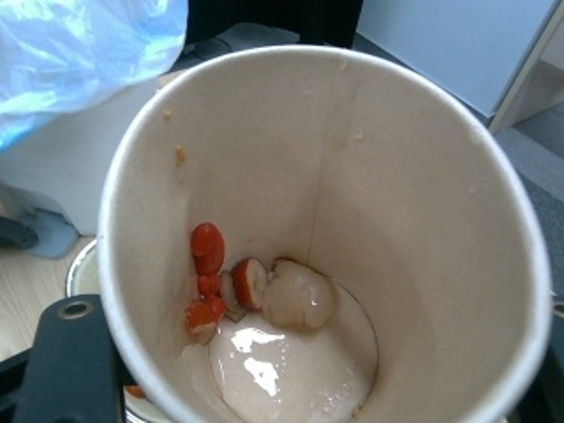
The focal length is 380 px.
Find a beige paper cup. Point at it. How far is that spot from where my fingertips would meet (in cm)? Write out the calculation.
Where the fingertips would meet: at (293, 233), depth: about 11.2 cm
Beige paper cup: at (302, 145), depth: about 11.6 cm
Forward = object depth - fingertip depth = 11.6 - 11.2 = 0.4 cm
Right of the fingertips: about 0.3 cm
Down from the fingertips: about -2.6 cm
Straight-line distance = sqrt(forward^2 + right^2 + down^2) = sqrt(0.4^2 + 0.3^2 + (-2.6)^2) = 2.6 cm
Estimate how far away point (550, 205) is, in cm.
124.4
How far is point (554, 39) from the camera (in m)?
1.185
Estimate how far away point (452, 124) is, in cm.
8.2
